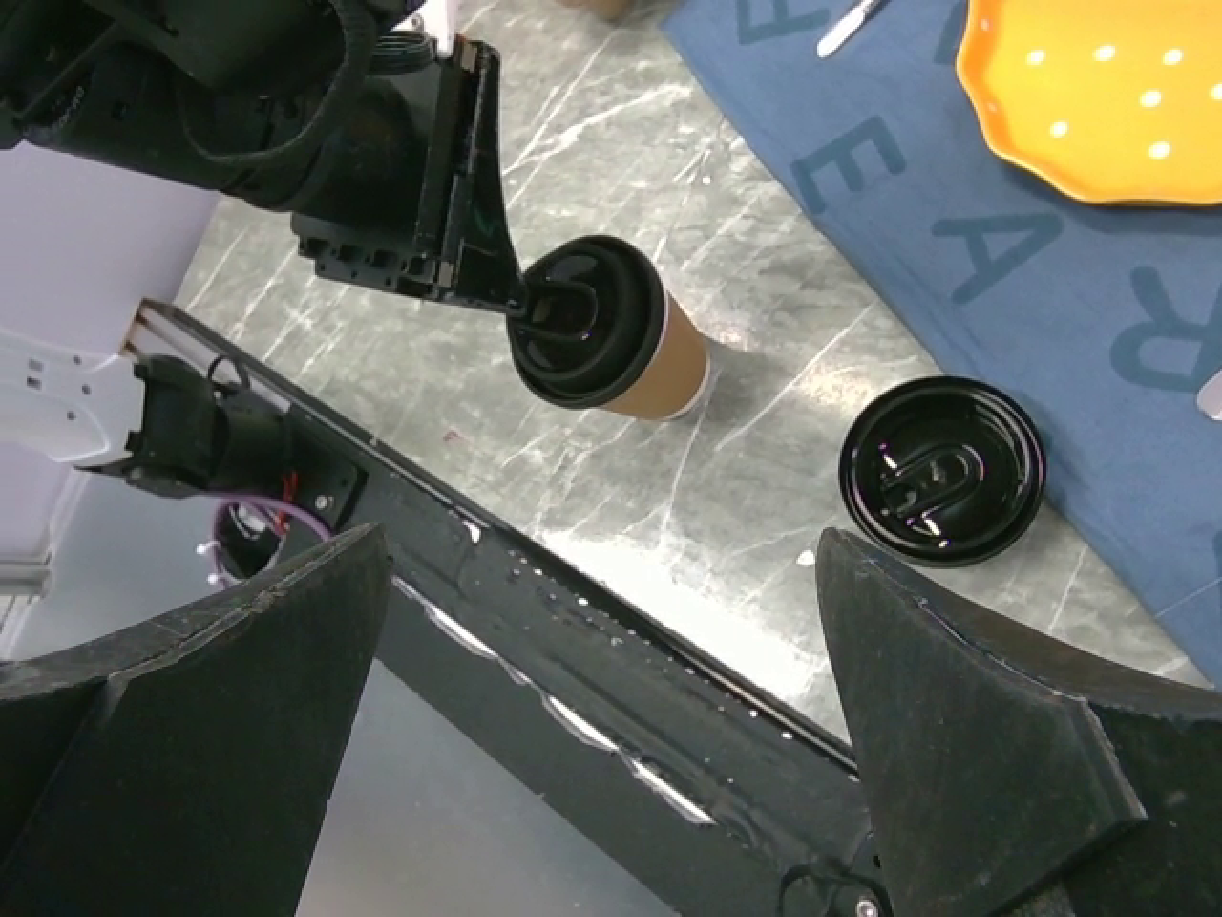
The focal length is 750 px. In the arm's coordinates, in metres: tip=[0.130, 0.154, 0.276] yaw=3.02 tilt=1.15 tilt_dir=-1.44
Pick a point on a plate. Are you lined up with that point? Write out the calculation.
Plate: pixel (1096, 94)
Where the gripper would land, going straight down: (879, 586)
Error right in the picture ~ 0.120 m
Error up in the picture ~ 0.237 m
Picture right, in the arm's axes = (cos(yaw), sin(yaw)) = (cos(3.02), sin(3.02)) = (-0.993, 0.121)
Picture up, in the arm's axes = (-sin(yaw), cos(yaw)) = (-0.121, -0.993)
Move = error right * picture right + error up * picture up = 0.120 * (-0.993, 0.121) + 0.237 * (-0.121, -0.993) = (-0.148, -0.221) m
New position = tip + move = (0.130, 0.154) + (-0.148, -0.221) = (-0.018, -0.067) m
Length of the move = sqrt((-0.148)**2 + (-0.221)**2) = 0.266 m
Lined up (within 0.02 m)? 0.266 >= 0.02, so no
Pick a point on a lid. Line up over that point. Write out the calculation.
Lid: pixel (944, 457)
Where the gripper would land, going straight down: (879, 586)
Error right in the picture ~ 0.038 m
Error up in the picture ~ 0.060 m
Picture right, in the arm's axes = (cos(yaw), sin(yaw)) = (cos(3.02), sin(3.02)) = (-0.993, 0.121)
Picture up, in the arm's axes = (-sin(yaw), cos(yaw)) = (-0.121, -0.993)
Move = error right * picture right + error up * picture up = 0.038 * (-0.993, 0.121) + 0.060 * (-0.121, -0.993) = (-0.045, -0.055) m
New position = tip + move = (0.130, 0.154) + (-0.045, -0.055) = (0.085, 0.099) m
Length of the move = sqrt((-0.045)**2 + (-0.055)**2) = 0.071 m
Lined up to begin with (within 0.02 m)? 0.071 >= 0.02, so no
